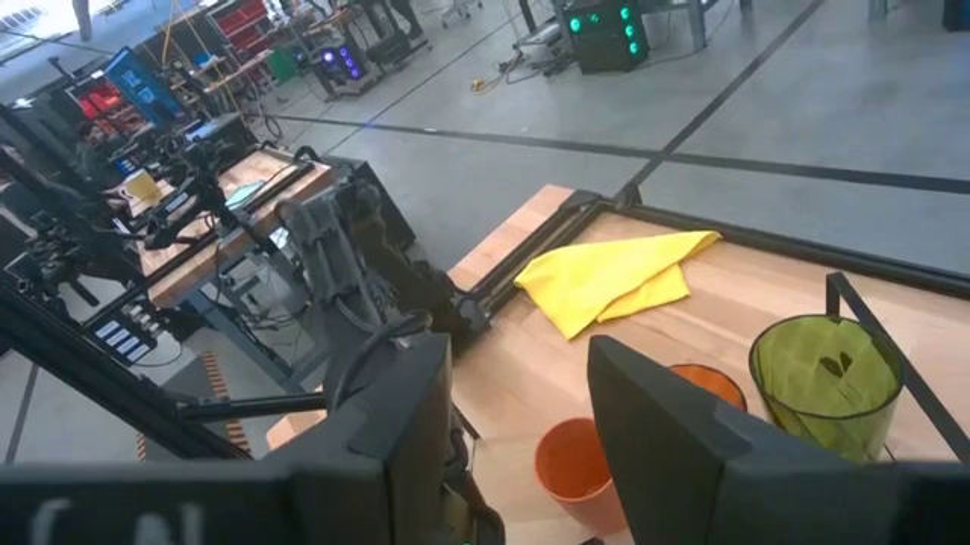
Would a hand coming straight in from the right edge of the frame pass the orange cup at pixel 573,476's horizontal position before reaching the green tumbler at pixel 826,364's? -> no
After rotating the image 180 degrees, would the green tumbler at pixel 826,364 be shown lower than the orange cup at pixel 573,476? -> yes
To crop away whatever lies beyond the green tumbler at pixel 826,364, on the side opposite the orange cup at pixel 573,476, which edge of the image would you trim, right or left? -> right
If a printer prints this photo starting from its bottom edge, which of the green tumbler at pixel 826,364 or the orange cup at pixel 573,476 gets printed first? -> the orange cup
